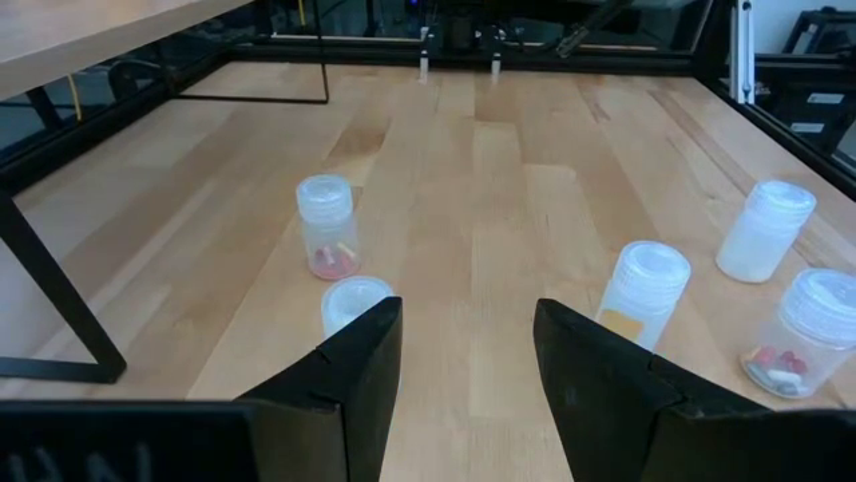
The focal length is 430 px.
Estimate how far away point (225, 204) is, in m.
0.356
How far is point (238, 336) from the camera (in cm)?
24.7
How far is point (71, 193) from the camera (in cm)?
36.4
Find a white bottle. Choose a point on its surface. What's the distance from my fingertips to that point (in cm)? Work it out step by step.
Where the fingertips would meet: pixel (471, 321), depth ≈ 11.0 cm
White bottle: pixel (780, 202), depth ≈ 25.3 cm
Forward = object depth − fingertip depth = 25.3 − 11.0 = 14.3 cm
Right of the fingertips ≈ 19.6 cm
Down from the fingertips ≈ -4.4 cm
Distance = √(forward² + right² + down²) = √(14.3² + 19.6² + (-4.4)²) = 24.7 cm
